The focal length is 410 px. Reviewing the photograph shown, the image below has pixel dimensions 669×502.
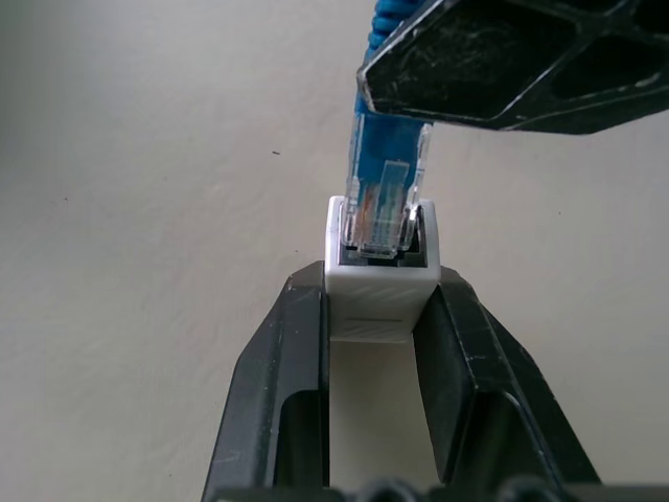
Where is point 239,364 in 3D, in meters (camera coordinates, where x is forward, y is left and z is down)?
(0.066, 0.015, 0.018)

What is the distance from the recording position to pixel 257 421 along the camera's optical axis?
5.9 centimetres

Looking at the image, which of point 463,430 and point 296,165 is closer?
point 463,430

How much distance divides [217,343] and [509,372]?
0.214 ft

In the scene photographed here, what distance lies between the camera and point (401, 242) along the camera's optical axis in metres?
0.076

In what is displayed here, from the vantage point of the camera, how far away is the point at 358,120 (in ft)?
0.210

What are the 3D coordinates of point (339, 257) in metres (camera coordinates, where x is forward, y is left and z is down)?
(0.077, -0.001, 0.001)

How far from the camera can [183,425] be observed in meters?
0.092

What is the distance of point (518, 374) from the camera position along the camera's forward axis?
6.3cm

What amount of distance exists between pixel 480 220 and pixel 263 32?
9.2cm

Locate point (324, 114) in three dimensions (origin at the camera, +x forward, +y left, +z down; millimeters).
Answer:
(126, 3, -42)

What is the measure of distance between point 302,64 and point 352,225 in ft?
0.268

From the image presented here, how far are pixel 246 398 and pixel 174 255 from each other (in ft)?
0.184

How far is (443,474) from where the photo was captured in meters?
0.069

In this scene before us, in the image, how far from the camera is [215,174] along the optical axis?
0.376 feet

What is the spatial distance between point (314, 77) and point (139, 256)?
0.248ft

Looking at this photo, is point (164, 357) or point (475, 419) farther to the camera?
point (164, 357)

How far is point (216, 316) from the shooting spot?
10.1 centimetres

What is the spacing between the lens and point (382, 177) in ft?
0.222

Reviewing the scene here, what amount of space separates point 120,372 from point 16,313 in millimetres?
29
